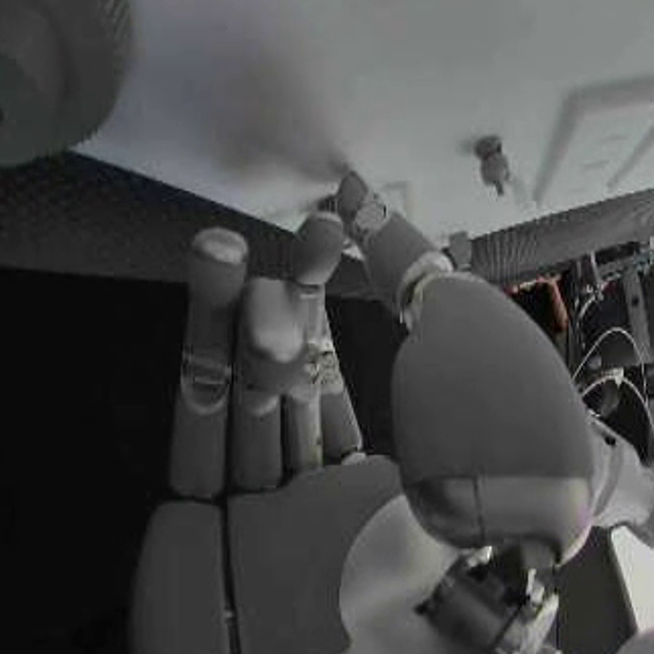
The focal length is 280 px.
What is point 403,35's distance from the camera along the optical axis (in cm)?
5.5

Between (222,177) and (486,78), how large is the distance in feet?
0.354

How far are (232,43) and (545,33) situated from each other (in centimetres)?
9.0

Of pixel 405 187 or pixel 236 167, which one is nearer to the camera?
pixel 236 167

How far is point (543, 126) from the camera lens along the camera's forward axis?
0.277 feet

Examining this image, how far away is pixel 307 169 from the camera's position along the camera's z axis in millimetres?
113

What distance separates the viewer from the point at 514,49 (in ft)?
0.173

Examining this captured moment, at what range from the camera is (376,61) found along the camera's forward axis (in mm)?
63

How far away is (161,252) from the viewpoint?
0.175m

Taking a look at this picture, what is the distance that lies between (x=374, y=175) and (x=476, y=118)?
53mm

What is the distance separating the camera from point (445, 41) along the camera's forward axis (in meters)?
0.055

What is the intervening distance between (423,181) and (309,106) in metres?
0.079

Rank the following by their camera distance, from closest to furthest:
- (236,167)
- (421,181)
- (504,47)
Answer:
(504,47) → (236,167) → (421,181)

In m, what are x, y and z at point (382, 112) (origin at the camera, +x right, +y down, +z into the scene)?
(0.018, -0.061, 0.084)

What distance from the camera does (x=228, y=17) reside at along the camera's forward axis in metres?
0.046

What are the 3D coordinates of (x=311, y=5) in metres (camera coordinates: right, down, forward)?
(-0.006, -0.060, 0.046)

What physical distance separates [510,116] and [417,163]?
1.85 inches

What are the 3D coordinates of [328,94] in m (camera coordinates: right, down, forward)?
(-0.001, -0.059, 0.074)

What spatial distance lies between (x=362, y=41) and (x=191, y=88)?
0.163 ft

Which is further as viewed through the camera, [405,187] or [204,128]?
[405,187]

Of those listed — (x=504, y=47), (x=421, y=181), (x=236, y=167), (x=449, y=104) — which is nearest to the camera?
(x=504, y=47)

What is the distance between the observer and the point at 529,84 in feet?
0.210
